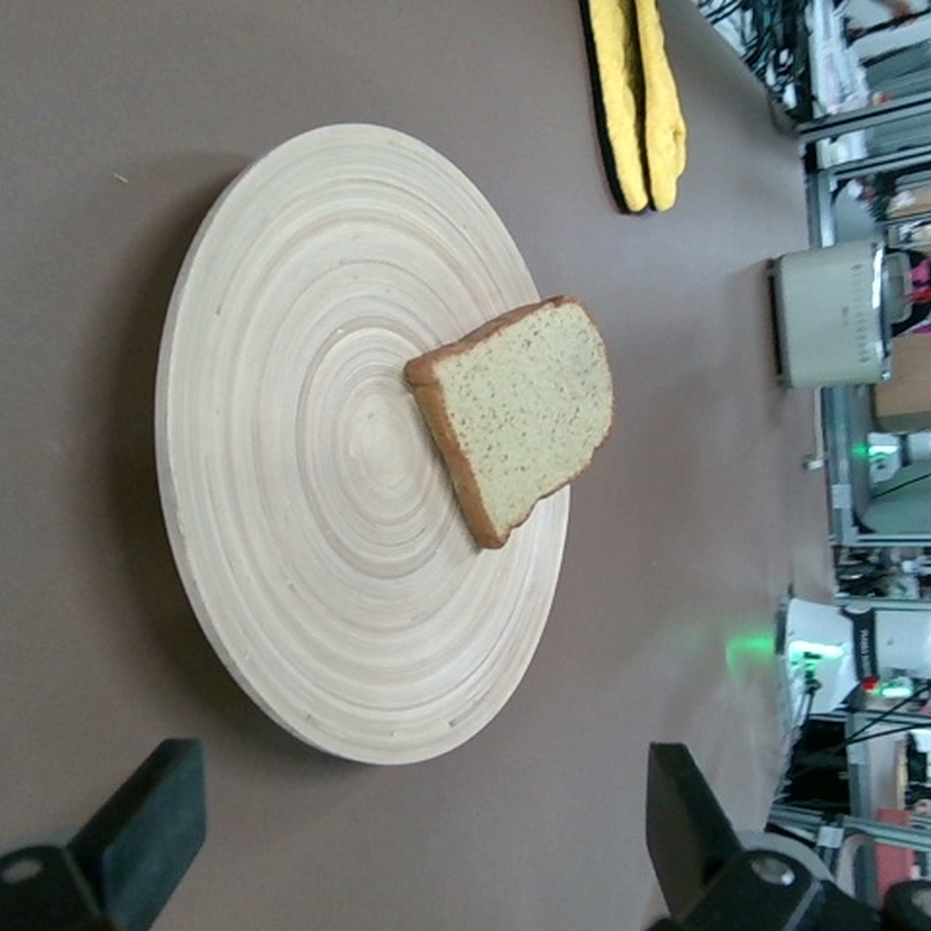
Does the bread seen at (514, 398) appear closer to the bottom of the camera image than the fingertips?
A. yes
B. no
B.

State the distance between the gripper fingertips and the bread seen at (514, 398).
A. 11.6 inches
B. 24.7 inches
A.

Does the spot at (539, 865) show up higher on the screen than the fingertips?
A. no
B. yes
A.

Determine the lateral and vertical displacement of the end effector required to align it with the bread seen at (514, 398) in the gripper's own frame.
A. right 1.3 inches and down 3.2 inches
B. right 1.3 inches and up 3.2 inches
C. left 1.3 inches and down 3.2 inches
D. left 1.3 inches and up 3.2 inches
B.

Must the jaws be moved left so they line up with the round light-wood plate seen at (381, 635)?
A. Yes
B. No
A.

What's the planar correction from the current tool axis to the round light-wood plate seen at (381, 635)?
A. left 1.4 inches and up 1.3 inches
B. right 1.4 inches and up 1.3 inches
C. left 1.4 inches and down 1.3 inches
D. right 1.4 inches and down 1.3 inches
C.

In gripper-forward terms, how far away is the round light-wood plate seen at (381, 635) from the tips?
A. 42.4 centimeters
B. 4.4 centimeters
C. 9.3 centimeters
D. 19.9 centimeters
D.

